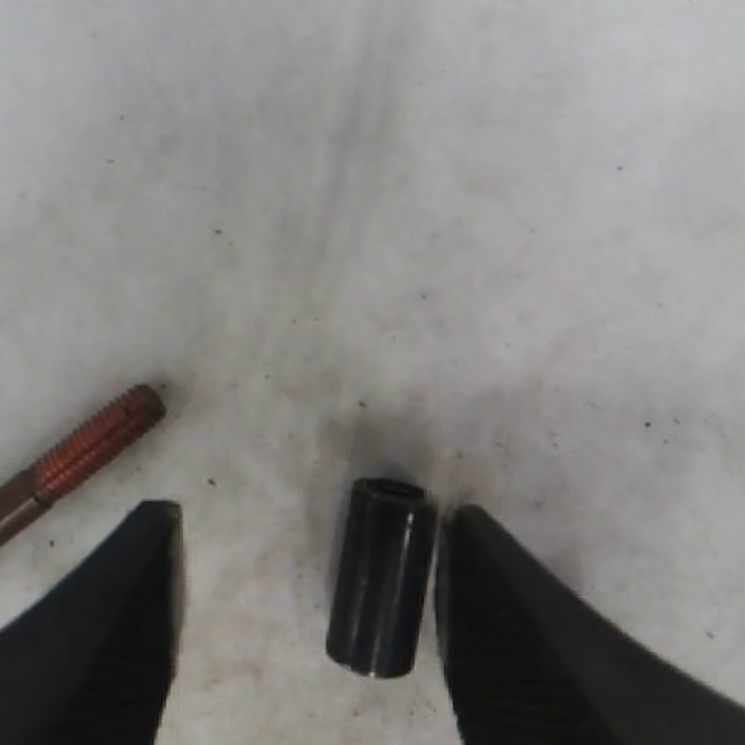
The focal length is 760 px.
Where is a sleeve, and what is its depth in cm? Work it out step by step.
Pixel: (384, 576)
Endpoints: (364, 674), (400, 482)
Apparent size = √((400 − 364)² + (674 − 482)²) = 195 px
Real size ≈ 3.7 cm
Depth = focal length × real size / apparent size = 760 × 3.7 / 195 = 14.4 cm
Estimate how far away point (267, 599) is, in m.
0.163
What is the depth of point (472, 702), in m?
0.101
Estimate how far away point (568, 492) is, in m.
0.161
